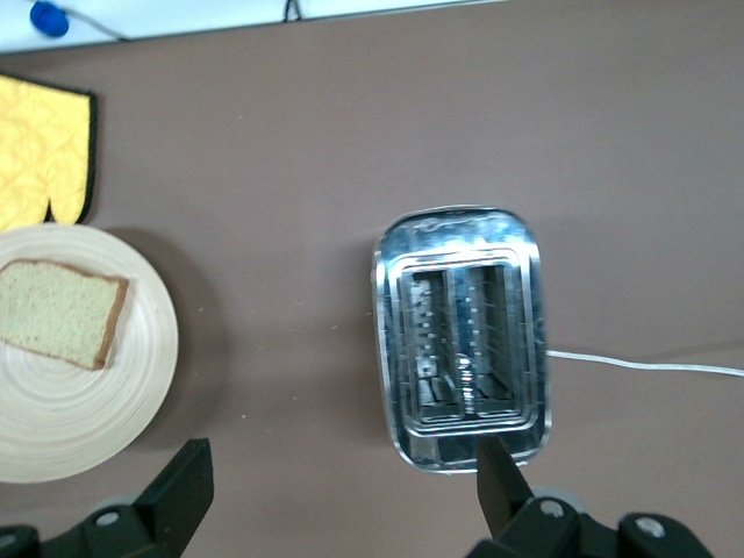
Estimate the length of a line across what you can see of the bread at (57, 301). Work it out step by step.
True size ~ 11.9 cm
Edges: (44, 354), (67, 265)
Size in pixels = sqrt((67 - 44)**2 + (354 - 265)**2) = 92 px
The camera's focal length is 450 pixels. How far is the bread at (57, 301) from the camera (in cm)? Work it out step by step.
Depth = focal length * true size / size in pixels = 450 * 11.9 / 92 = 58.2 cm
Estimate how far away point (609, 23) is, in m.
0.58
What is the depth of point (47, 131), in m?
0.59
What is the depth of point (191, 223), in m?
0.60
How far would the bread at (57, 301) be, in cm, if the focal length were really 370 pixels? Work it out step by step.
Depth = focal length * true size / size in pixels = 370 * 11.9 / 92 = 47.9 cm
